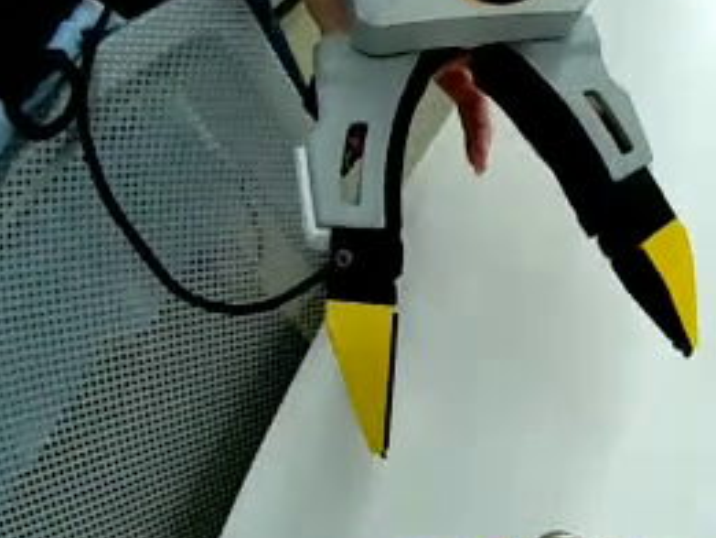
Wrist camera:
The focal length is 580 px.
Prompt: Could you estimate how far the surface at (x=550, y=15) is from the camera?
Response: 16.2 cm.

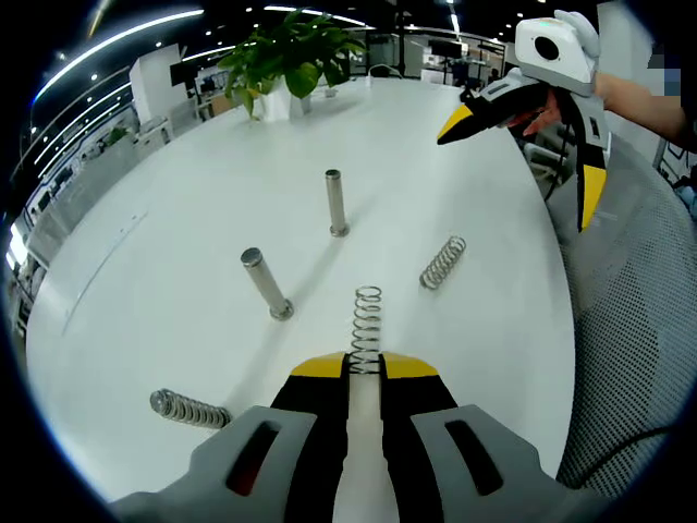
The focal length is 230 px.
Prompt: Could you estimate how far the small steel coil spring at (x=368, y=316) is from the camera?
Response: 15.1 cm.

